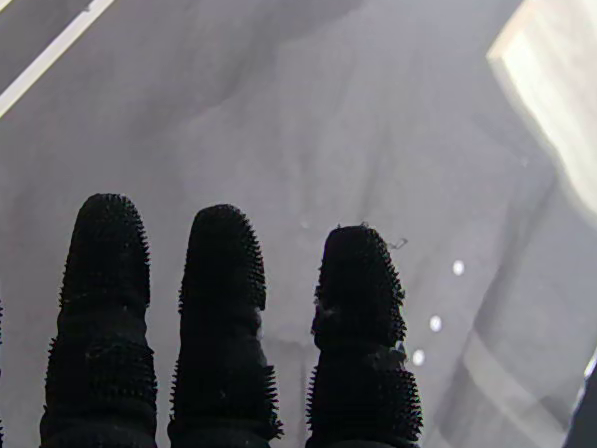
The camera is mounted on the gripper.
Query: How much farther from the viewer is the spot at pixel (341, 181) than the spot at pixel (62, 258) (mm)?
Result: 218 millimetres.
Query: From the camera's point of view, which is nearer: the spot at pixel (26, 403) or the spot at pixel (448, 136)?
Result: The spot at pixel (26, 403).
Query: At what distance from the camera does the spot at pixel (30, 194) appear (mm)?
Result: 456 millimetres.
